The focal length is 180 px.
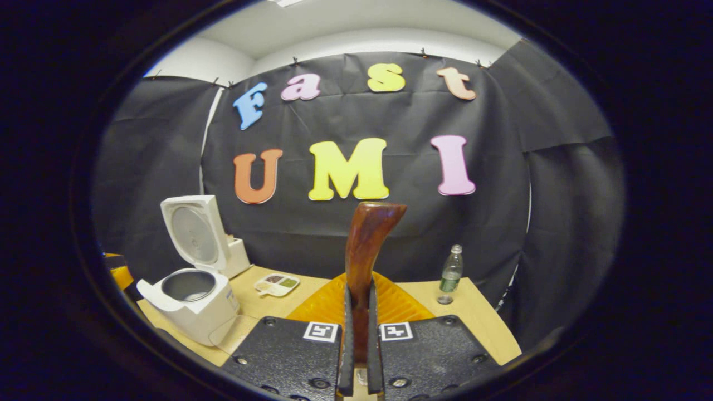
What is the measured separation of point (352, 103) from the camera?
25.2 centimetres

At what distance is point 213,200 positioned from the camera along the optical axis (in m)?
0.105

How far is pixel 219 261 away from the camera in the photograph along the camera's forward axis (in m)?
0.110

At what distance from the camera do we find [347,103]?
0.830 ft
